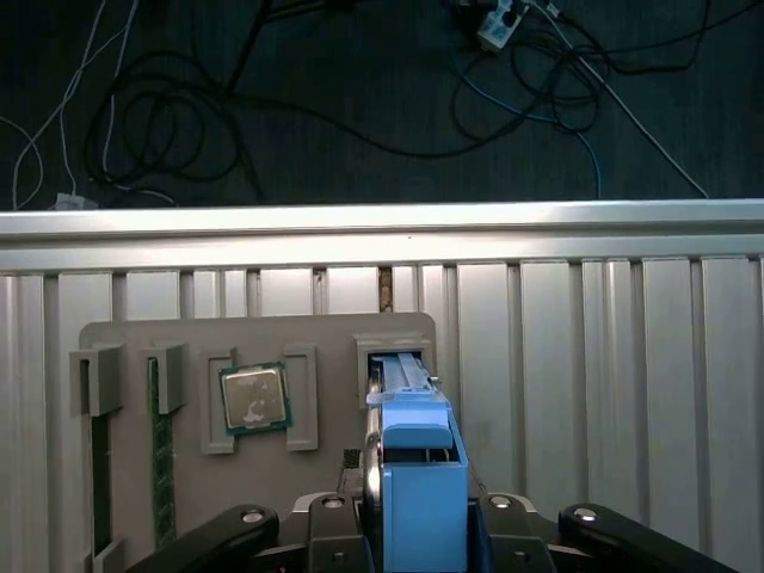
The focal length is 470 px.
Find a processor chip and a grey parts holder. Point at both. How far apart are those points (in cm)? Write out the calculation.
Processor chip: pixel (256, 402), depth ≈ 26.3 cm
Grey parts holder: pixel (269, 468), depth ≈ 27.3 cm
Offset in the image plane ≈ 4.1 cm
Depth offset = 27.3 − 26.3 = 1.0 cm
Distance = √(offset in the image plane² + depth offset²) = √(4.1² + 1.0²) = 4.2 cm
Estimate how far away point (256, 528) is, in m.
0.099
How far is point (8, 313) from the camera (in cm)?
27.7
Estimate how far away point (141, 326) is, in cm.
27.4
